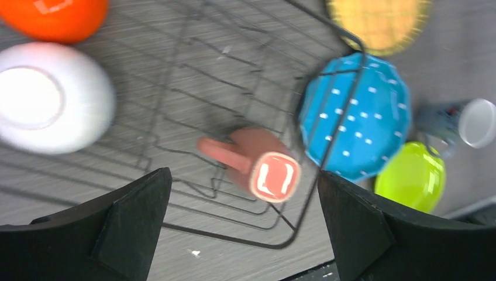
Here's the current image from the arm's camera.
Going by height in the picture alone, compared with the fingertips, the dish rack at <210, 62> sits higher.
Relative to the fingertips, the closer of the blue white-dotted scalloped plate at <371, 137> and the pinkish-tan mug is the pinkish-tan mug.
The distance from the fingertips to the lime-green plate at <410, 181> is 434 millimeters.
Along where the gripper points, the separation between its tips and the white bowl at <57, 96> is 97 millimeters.
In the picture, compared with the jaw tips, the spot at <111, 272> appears lower.
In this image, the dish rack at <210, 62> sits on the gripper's left.
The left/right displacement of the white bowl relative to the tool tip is 171 millimeters left.
